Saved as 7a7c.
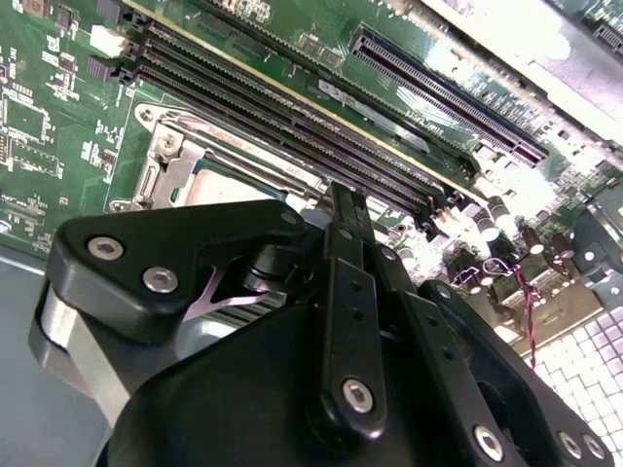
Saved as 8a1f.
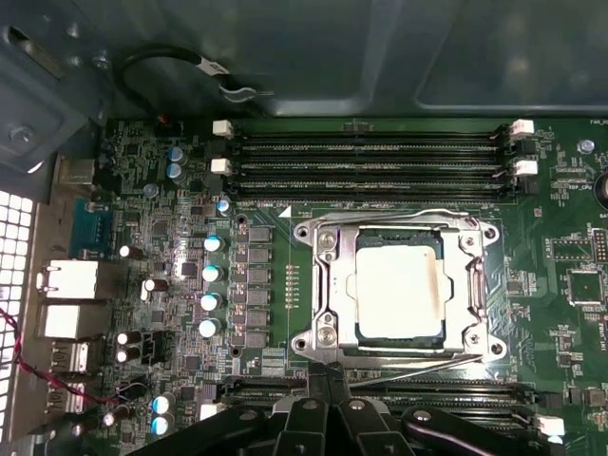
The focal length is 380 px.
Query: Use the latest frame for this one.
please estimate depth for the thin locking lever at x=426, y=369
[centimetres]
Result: 17.7
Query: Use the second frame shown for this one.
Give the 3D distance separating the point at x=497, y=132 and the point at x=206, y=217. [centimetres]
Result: 15.4
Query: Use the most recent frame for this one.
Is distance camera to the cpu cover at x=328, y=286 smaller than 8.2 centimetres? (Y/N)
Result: N
